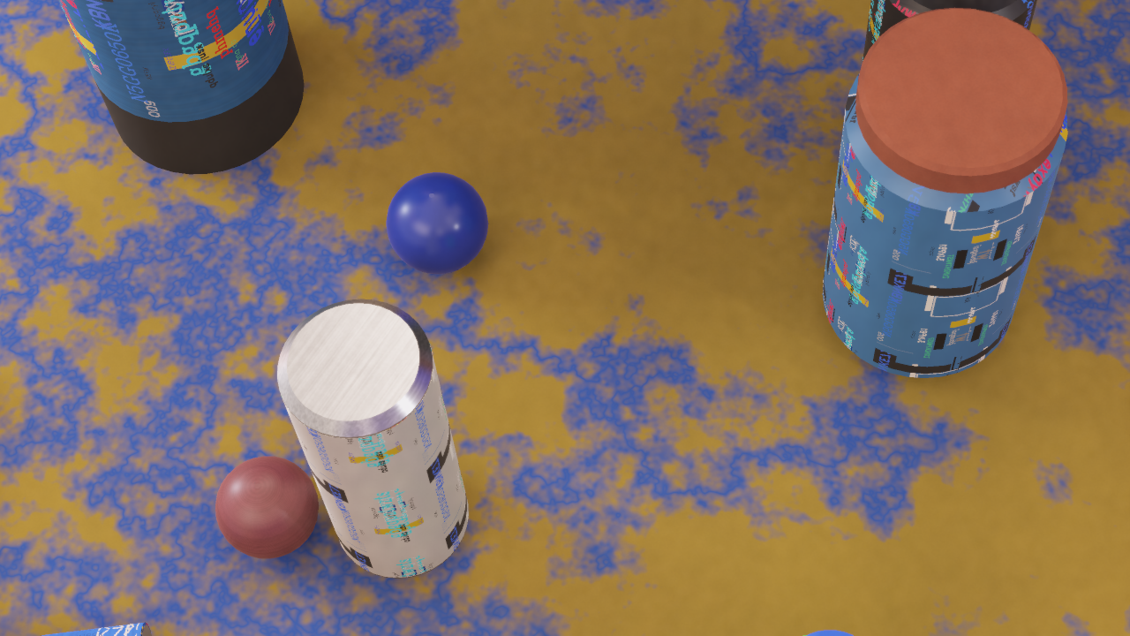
Along the camera's viewing axis, the spot at x=20, y=586 is 0.751 m out.
The spot at x=894, y=73 lies at roughly 0.666 m from the camera.
Comparing the jar near x=941, y=189 and the ball near x=437, y=223, the more distant object is the ball.
The estimated depth of the can near x=376, y=435 from the camera is 0.632 m.
The 3D distance between the can near x=376, y=435 and the ball near x=437, y=223 comes to 0.165 m.
From where the picture was taken, the spot at x=274, y=28 is about 0.805 m away.
The vector from the jar near x=941, y=189 to the spot at x=1011, y=316 has a length of 0.127 m.
